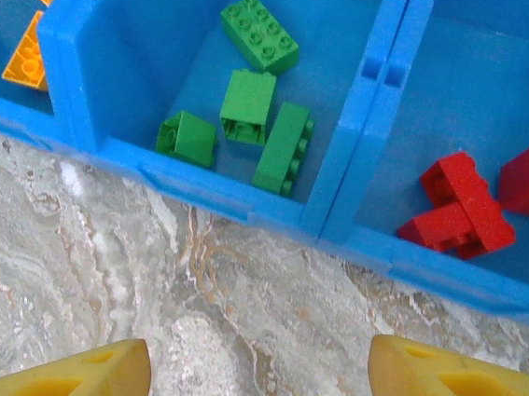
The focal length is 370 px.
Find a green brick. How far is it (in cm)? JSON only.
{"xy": [259, 37], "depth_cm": 27.2}
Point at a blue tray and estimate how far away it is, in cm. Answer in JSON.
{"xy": [475, 96], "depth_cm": 27.5}
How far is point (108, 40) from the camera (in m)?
0.193
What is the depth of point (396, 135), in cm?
26.9
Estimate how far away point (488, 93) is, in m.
0.275
